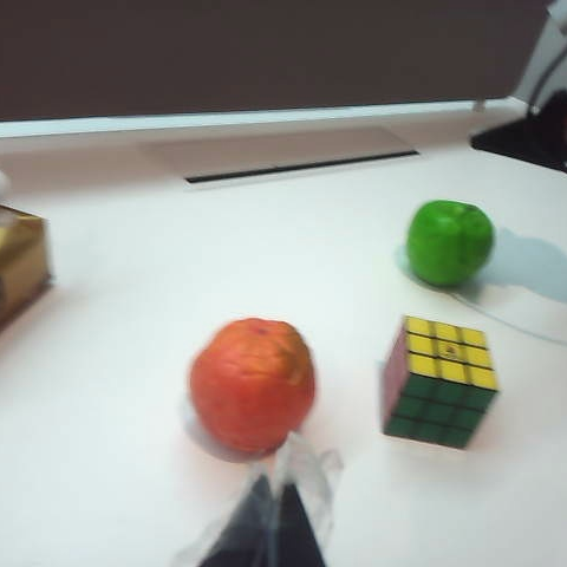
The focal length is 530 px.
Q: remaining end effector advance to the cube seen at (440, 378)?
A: 0.191 m
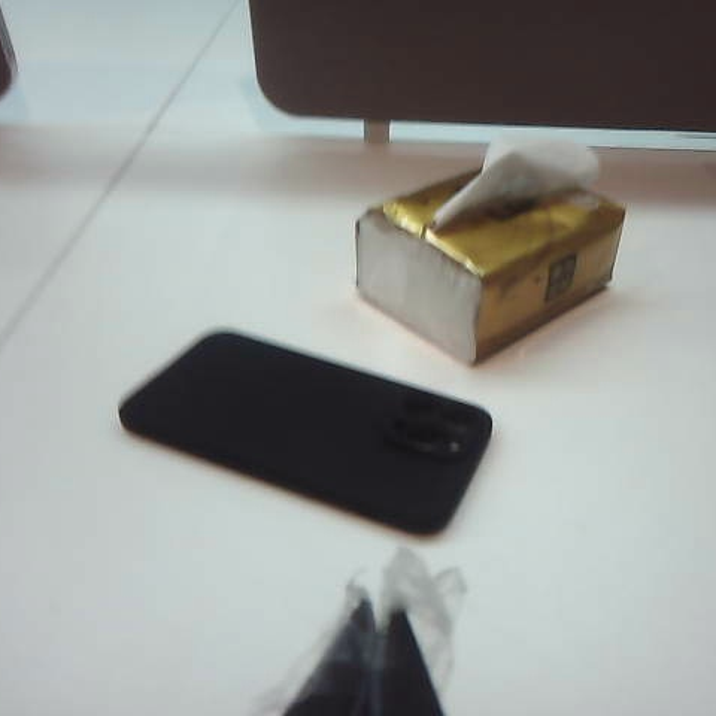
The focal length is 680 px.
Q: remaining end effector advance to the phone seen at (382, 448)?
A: 0.181 m
